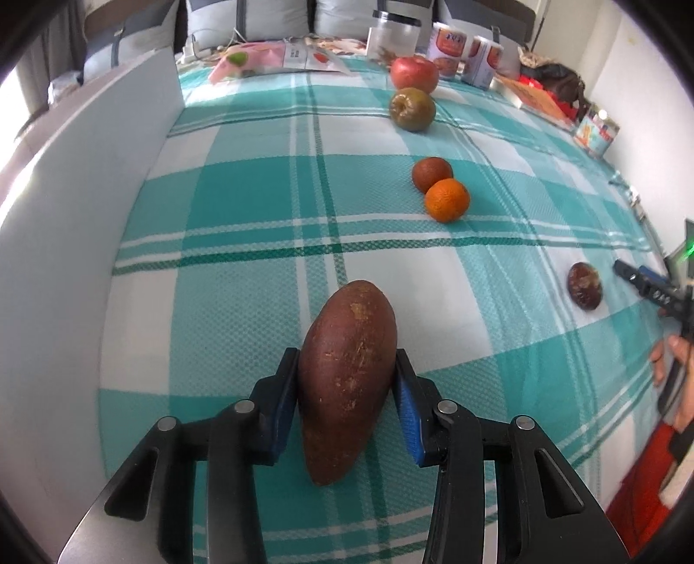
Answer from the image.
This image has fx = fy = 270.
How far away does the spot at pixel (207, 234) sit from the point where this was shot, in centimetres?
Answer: 15.1 cm
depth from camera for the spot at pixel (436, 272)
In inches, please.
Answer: 6.0 in
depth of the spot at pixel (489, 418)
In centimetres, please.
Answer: 11.4 cm
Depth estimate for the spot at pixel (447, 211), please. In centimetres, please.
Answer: 15.8 cm
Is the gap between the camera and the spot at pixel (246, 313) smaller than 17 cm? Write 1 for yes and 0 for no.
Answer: 1
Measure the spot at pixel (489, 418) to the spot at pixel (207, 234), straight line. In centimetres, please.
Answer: 19.5 cm
